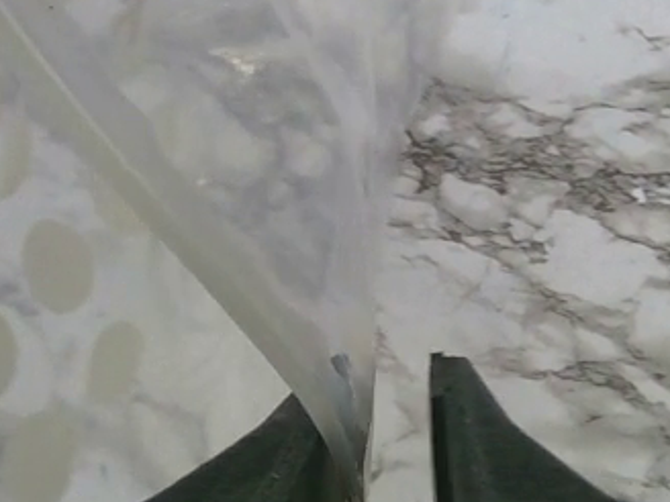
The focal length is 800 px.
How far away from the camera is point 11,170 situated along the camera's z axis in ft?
1.581

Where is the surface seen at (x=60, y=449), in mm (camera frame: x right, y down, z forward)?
(-141, 103, 428)

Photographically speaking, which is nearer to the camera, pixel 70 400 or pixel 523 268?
pixel 523 268

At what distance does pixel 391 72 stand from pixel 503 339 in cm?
16.0

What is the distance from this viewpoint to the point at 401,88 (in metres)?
0.436

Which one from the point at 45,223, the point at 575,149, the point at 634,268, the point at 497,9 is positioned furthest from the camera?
the point at 45,223

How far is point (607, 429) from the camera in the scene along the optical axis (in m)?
0.356

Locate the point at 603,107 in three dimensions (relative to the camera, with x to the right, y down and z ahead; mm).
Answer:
(139, -74, 402)

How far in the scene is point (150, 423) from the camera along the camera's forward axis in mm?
419

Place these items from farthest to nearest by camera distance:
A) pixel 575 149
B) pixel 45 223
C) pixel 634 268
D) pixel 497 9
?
1. pixel 45 223
2. pixel 497 9
3. pixel 575 149
4. pixel 634 268

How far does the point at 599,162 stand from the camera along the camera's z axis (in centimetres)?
39.4

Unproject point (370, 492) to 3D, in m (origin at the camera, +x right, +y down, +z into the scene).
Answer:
(0.017, 0.115, 0.378)

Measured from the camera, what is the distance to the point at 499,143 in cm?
41.2

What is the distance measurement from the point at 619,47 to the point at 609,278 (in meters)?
0.126

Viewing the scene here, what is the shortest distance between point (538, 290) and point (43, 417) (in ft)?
0.872

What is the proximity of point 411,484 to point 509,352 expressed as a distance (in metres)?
0.078

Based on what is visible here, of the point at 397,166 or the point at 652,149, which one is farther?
the point at 397,166

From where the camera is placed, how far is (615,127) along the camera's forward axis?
397 millimetres

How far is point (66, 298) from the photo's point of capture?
0.454m

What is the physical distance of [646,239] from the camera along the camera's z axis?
377 millimetres

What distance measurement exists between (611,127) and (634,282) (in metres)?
0.083

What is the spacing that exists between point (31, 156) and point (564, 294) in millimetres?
311
